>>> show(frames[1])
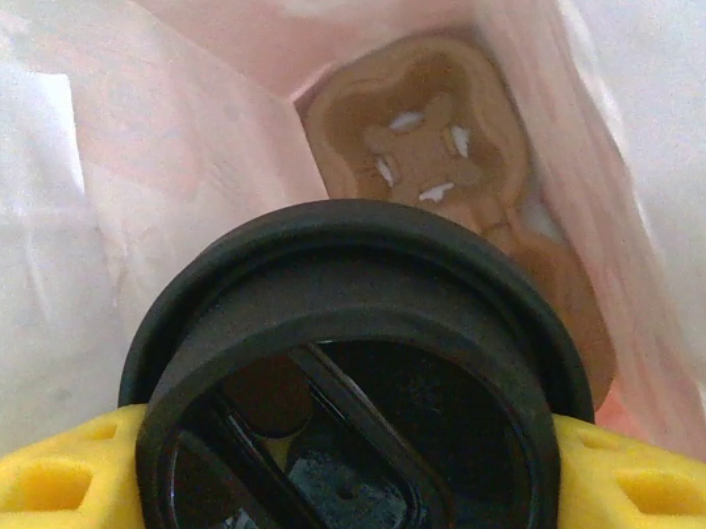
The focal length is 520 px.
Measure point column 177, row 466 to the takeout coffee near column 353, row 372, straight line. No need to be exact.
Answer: about 3 cm
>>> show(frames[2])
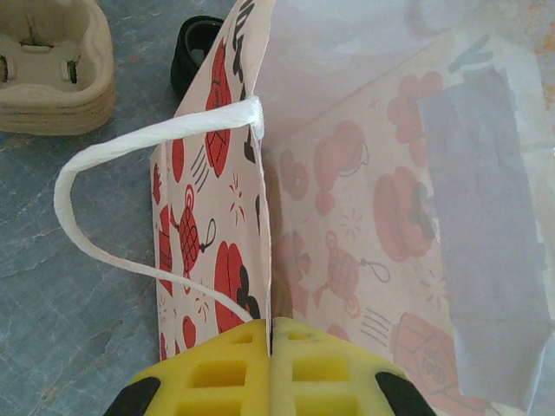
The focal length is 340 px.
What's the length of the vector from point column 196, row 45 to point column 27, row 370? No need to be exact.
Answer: about 31 cm
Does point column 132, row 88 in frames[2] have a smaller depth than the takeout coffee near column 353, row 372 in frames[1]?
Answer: no
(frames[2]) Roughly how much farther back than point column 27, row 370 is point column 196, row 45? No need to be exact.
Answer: about 6 cm
